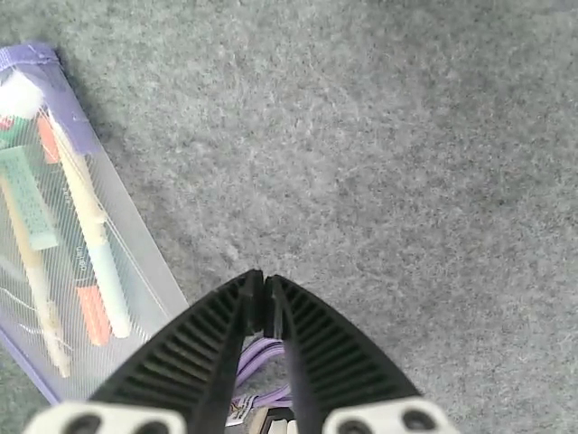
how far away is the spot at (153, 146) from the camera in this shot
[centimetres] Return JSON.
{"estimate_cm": 23.7}
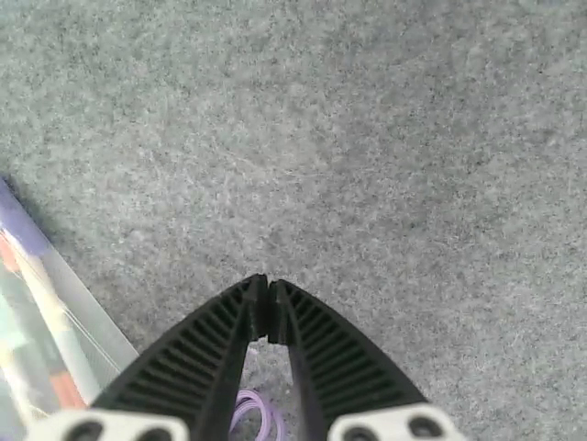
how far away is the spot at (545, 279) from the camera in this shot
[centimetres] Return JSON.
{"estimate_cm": 26.7}
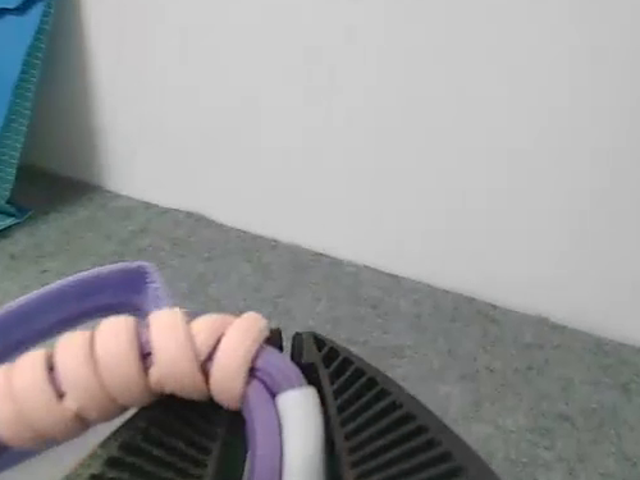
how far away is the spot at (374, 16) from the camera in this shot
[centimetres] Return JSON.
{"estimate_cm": 40.3}
